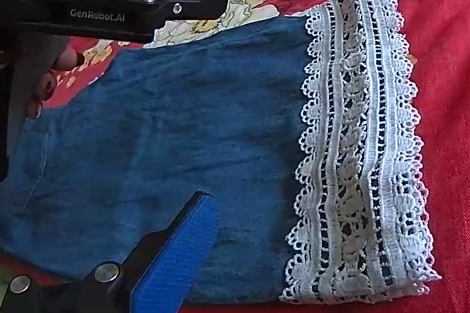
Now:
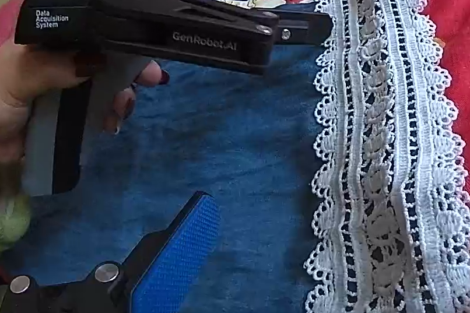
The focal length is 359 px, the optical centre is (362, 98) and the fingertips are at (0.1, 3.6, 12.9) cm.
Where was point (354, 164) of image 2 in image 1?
[332, 156]
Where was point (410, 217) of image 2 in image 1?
[373, 197]
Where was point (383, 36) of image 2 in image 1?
[363, 51]
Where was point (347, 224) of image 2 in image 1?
[323, 204]
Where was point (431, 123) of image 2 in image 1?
[397, 125]
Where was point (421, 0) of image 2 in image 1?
[399, 21]
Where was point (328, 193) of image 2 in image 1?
[309, 180]
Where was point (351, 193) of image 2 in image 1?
[328, 180]
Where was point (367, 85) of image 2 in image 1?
[346, 93]
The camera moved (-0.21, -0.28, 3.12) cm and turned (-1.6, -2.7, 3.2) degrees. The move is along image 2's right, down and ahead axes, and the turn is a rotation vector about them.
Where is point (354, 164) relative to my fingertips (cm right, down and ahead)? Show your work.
Match in image 1: (332, 156)
Lens distortion: small
Corrected for the turn = (332, 156) rotated by (1.6, 2.7, -3.2) degrees = (352, 147)
Parallax in y = 147 - 164 = -17 px
Pixels from centre = 147 - 98 = 49 px
Depth = (focal length · move down - pixels from centre · move ahead) / parallax = (359 · (-0.28) - 49 · 3.12) / (-17) = (-100.52 - 152.88) / (-17) = -253.4 / (-17) = 14.9 cm
Right of the camera = (x - centre x) · depth / focal length = (354 - 362) · 14.9 / 359 = -0.3 cm
Down from the camera = (y - centre y) · depth / focal length = (164 - 98) · 14.9 / 359 = 2.7 cm
Offset = (right, down, depth) - fingertips = (-0.3, 2.7, 14.9) - (0.1, 3.6, 12.9) = (-0.4, -0.9, 2.0) cm
Is that point where the fingertips would close? no
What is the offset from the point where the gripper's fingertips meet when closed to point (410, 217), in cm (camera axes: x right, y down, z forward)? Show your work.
Match in image 1: (373, 197)
Lens distortion: small
Corrected for the turn = (373, 197) rotated by (1.6, 2.7, -3.2) degrees = (395, 185)
Parallax in y = 185 - 217 = -32 px
Pixels from centre = 185 - 98 = 87 px
Depth = (focal length · move down - pixels from centre · move ahead) / parallax = (359 · (-0.28) - 87 · 3.12) / (-32) = (-100.52 - 271.44) / (-32) = -371.96 / (-32) = 11.6 cm
Right of the camera ≈ 1.6 cm
Down from the camera ≈ 4.0 cm
Offset = (right, down, depth) - fingertips = (1.6, 4.0, 11.6) - (0.1, 3.6, 12.9) = (1.5, 0.4, -1.3) cm
Is that point where the fingertips would close? yes
